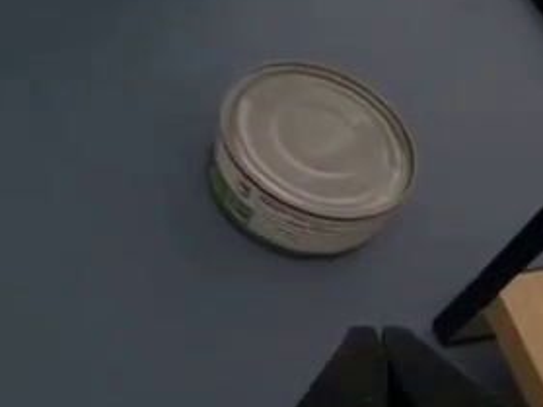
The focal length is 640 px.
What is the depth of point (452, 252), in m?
0.296
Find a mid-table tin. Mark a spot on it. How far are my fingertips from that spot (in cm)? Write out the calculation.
Where the fingertips would meet: pixel (377, 356), depth ≈ 10.9 cm
Mid-table tin: pixel (314, 131), depth ≈ 26.5 cm
Ahead = object depth − fingertip depth = 26.5 − 10.9 = 15.6 cm
Right of the fingertips ≈ -1.1 cm
Down from the fingertips ≈ -6.7 cm
Distance = √(ahead² + right² + down²) = √(15.6² + (-1.1)² + (-6.7)²) = 17.0 cm
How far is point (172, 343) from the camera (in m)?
0.226
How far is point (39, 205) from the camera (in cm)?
23.9
